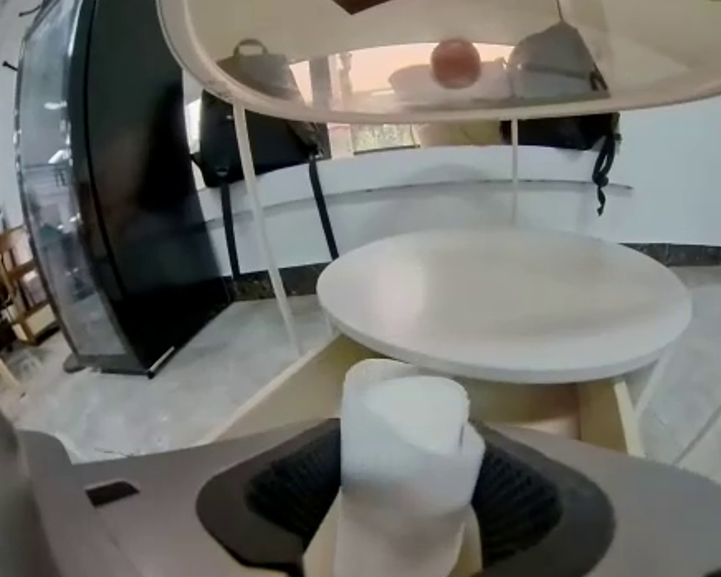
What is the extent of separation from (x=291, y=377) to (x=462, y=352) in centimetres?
13.4

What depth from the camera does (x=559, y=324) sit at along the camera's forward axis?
131mm

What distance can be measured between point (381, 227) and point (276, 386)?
0.597 metres

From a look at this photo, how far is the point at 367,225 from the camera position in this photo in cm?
71.5

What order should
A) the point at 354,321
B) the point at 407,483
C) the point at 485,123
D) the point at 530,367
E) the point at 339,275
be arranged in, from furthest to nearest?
the point at 485,123
the point at 339,275
the point at 354,321
the point at 530,367
the point at 407,483

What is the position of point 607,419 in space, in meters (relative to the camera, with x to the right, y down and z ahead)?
(0.156, 0.085, 0.102)

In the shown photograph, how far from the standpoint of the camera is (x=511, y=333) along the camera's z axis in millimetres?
134

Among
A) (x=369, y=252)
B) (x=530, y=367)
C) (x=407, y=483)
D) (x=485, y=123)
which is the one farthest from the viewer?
(x=485, y=123)

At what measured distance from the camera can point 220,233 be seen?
0.795 m

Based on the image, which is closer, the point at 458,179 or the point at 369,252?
the point at 369,252

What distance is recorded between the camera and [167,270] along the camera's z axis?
2.049ft

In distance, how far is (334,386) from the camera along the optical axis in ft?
0.766

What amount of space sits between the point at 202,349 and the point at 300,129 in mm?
651

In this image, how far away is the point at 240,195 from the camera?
0.712m

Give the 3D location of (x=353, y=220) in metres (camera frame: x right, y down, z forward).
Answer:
(-0.024, -0.195, 0.715)

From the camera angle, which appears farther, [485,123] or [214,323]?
[214,323]

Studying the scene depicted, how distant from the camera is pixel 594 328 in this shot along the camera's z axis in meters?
0.116

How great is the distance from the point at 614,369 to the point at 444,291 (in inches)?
5.81

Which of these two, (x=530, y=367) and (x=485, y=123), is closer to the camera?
(x=530, y=367)

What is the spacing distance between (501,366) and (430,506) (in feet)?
0.247

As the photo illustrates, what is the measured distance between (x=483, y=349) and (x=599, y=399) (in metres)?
0.113

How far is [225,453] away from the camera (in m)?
0.068

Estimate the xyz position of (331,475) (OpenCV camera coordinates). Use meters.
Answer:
(-0.016, 0.085, 0.099)
